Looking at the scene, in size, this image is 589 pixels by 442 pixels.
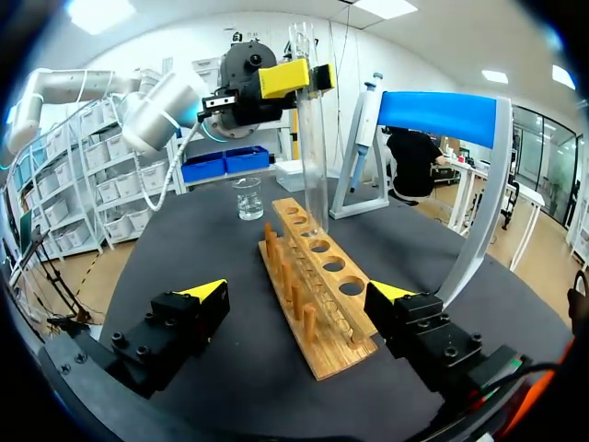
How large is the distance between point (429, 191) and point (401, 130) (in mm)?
563

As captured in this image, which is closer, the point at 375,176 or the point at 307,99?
the point at 307,99

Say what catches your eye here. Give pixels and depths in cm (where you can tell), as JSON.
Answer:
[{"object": "blue stand", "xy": [443, 116], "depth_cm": 17.9}, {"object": "beaker", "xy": [247, 198]}, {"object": "clear test tube", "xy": [308, 129]}, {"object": "pipette", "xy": [365, 116], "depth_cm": 28.3}, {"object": "wooden rack", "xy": [317, 276], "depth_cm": 16.6}]

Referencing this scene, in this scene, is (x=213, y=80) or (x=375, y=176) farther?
(x=375, y=176)

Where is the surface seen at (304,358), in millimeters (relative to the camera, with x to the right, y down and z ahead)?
(6, 147, 160)

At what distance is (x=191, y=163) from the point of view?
5.927 ft

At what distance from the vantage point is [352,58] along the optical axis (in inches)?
81.50

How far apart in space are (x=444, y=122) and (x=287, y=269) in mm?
269

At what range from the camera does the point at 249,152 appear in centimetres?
204.6

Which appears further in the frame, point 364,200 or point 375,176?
point 375,176

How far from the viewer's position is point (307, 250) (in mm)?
192

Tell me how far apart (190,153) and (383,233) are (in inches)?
89.82

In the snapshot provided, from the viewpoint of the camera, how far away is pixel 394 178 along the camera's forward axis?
153.2cm

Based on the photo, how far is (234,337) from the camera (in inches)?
7.19

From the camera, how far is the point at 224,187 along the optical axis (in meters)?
0.652

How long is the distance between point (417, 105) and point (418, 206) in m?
2.356

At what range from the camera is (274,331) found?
193mm

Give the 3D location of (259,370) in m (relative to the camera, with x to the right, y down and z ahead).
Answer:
(-0.040, 0.157, 0.147)
